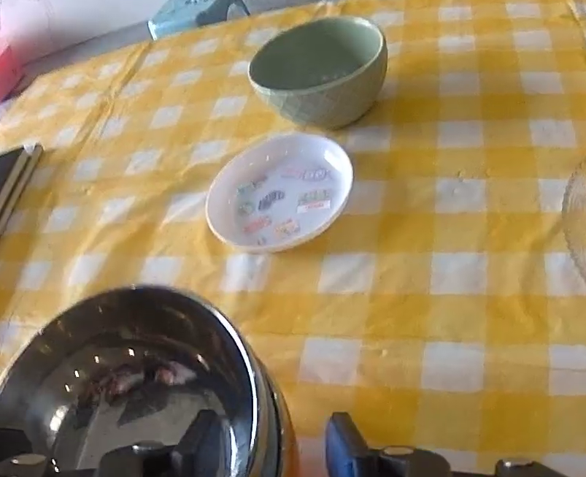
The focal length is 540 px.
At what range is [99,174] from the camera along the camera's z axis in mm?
450

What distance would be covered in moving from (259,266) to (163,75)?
290mm

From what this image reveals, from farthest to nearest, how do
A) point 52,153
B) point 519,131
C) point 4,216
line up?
point 52,153
point 4,216
point 519,131

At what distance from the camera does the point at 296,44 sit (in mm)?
397

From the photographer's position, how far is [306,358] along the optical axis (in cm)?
28.0

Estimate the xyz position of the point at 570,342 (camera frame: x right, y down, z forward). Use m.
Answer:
(0.136, 0.048, 0.240)

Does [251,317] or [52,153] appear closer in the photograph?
[251,317]

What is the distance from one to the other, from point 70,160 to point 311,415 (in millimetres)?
353

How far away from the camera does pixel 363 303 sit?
29.1 cm

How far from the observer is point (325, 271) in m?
0.312

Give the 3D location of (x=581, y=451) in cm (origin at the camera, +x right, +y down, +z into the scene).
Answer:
(13.0, 9.1, 20.6)

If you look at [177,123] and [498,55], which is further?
[177,123]

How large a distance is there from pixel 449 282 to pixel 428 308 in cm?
1.9

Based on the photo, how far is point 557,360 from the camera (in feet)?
0.778

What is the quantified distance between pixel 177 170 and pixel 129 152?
0.071 meters

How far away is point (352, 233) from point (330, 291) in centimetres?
4.1

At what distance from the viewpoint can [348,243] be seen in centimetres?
32.0

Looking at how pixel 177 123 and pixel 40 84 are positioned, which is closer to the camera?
pixel 177 123

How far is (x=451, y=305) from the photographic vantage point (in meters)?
0.274

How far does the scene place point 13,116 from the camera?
60.5cm

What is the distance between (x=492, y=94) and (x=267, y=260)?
0.200 m

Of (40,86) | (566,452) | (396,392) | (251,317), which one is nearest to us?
(566,452)

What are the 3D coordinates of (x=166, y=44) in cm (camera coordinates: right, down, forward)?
(-13.9, -21.9, 57.5)
